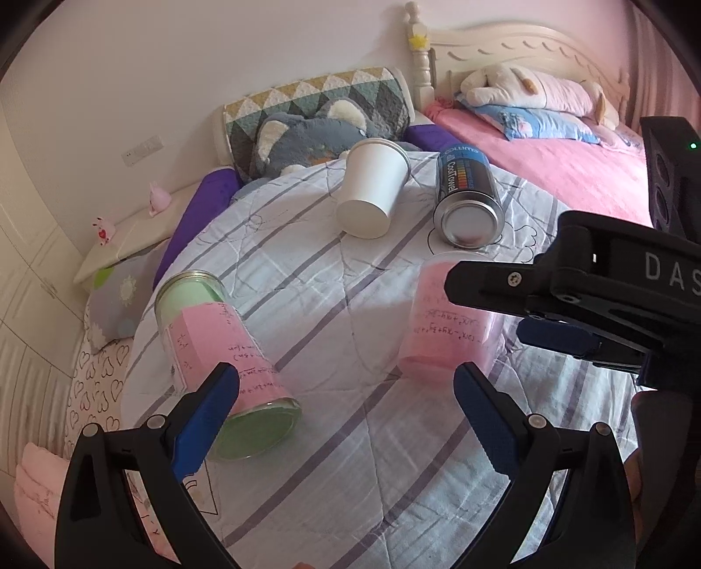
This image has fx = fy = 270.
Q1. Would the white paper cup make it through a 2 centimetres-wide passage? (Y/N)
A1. N

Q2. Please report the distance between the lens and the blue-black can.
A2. The camera is 19.5 centimetres from the blue-black can.

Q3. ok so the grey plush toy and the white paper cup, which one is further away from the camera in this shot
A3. It's the grey plush toy.

